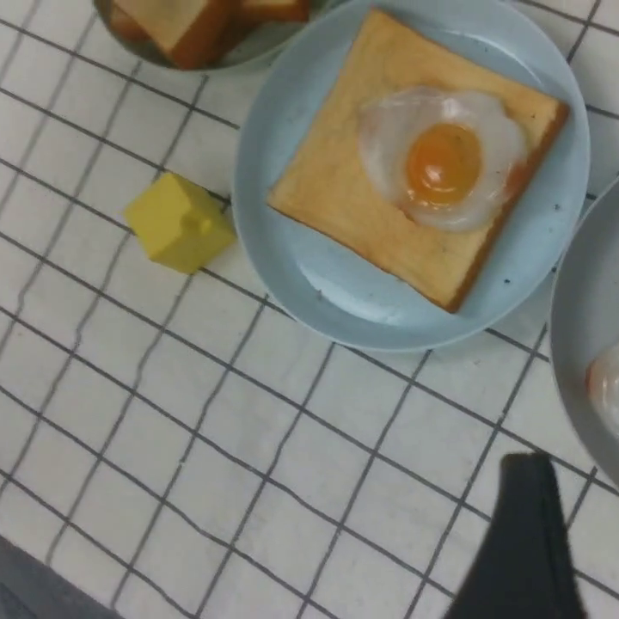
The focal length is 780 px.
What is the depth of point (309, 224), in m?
0.402
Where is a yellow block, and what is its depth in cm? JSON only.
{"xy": [180, 222], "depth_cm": 40.7}
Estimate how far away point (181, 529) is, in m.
0.415
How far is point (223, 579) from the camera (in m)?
0.402
